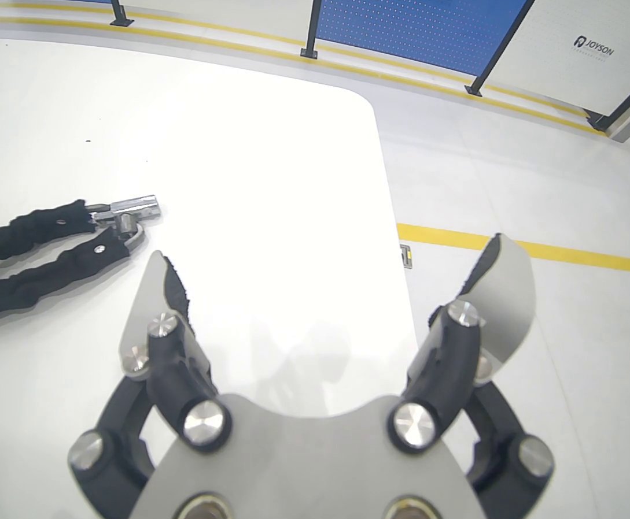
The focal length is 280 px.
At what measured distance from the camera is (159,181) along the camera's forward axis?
0.267 m

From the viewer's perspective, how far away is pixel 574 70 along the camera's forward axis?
6.437ft

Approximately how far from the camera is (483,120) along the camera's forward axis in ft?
6.621

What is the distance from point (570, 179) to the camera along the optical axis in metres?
1.812

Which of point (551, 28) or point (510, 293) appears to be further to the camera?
point (551, 28)

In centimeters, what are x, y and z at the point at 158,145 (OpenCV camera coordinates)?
(-17.1, -12.4, 29.1)

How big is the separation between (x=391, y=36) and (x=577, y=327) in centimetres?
222.5

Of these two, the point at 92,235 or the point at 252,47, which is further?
the point at 252,47

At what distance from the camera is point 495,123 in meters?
2.021

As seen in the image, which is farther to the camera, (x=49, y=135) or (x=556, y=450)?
(x=556, y=450)

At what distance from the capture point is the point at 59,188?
0.796 feet

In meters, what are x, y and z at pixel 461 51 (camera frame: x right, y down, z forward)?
(1.157, -1.622, 1.986)

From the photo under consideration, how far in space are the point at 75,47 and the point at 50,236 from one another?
36.2 cm

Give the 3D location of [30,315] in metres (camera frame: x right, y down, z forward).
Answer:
(-0.203, 0.041, 0.189)

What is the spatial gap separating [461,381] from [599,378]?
1.595 meters

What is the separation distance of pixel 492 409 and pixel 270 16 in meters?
2.607

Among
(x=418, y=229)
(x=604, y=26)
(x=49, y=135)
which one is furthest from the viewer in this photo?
(x=604, y=26)

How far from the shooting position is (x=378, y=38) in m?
1.976

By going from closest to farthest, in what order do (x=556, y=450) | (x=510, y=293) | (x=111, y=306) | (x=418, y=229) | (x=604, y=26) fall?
1. (x=510, y=293)
2. (x=111, y=306)
3. (x=556, y=450)
4. (x=418, y=229)
5. (x=604, y=26)

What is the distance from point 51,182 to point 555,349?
5.247 feet

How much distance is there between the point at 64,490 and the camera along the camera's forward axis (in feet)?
0.487

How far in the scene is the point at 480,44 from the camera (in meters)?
1.919

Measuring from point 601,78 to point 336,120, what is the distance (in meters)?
3.097
